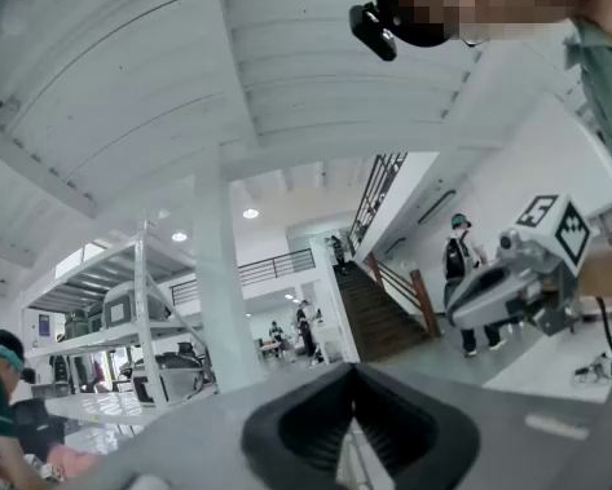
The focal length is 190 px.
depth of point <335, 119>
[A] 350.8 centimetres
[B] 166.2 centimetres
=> [B] 166.2 centimetres
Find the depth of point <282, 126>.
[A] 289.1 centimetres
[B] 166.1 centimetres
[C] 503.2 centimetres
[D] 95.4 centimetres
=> [B] 166.1 centimetres
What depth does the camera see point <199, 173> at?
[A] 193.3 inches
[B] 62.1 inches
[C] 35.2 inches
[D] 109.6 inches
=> [B] 62.1 inches
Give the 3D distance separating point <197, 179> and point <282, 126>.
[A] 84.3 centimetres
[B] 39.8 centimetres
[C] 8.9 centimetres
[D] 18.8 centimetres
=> [A] 84.3 centimetres
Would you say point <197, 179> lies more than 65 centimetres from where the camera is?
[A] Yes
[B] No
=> [A] Yes
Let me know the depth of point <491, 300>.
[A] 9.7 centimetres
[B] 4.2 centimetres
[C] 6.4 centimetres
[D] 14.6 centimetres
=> [D] 14.6 centimetres
